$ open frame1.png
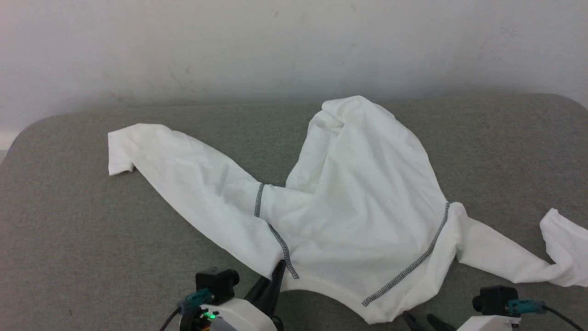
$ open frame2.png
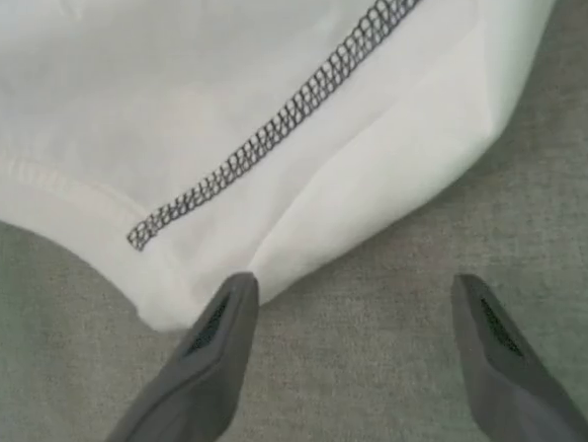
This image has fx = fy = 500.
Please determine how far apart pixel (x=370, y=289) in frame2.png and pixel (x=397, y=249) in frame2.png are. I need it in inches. Approximately 0.5 inches.
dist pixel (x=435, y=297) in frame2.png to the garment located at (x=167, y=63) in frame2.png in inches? About 4.3 inches, straight-line.
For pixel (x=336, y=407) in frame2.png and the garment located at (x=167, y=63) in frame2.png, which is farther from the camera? My answer is the garment located at (x=167, y=63) in frame2.png.
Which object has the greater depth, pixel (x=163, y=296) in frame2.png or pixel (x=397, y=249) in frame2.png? Pixel (x=163, y=296) in frame2.png is more distant.
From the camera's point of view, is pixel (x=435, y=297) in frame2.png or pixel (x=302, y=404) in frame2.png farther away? pixel (x=302, y=404) in frame2.png
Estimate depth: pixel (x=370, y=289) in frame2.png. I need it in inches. Approximately 5.2 inches.
